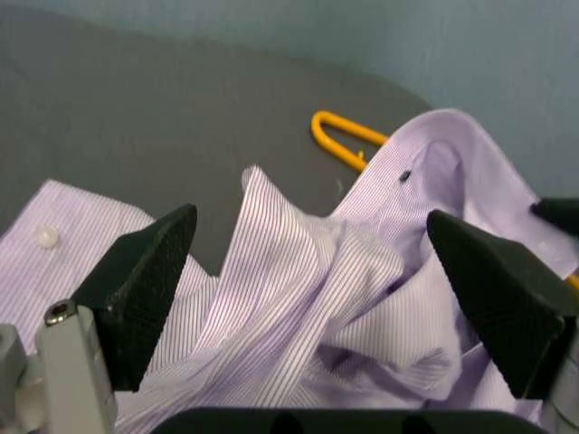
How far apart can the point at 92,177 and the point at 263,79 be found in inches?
8.86

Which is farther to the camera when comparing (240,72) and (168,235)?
(240,72)

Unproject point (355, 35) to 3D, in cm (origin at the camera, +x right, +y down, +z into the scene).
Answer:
(12.4, -25.0, 53.2)

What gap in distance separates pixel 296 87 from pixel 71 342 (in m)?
0.364

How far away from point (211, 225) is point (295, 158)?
0.113 m

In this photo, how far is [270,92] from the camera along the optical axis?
0.364 m

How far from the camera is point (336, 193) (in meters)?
0.299

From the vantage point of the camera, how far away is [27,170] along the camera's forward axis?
0.214 m

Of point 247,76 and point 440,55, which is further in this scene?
point 440,55

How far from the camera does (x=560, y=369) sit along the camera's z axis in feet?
0.244

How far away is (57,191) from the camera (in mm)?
186

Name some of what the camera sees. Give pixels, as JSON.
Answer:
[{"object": "hanger", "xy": [340, 153]}]

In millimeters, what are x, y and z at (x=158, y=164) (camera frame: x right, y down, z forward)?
(-111, -35, 253)

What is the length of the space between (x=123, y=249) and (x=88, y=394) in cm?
4.0

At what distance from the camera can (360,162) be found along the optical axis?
0.327 meters

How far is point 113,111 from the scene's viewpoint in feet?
0.896

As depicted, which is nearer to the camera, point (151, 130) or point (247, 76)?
point (151, 130)

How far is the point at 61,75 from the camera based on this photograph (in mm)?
280
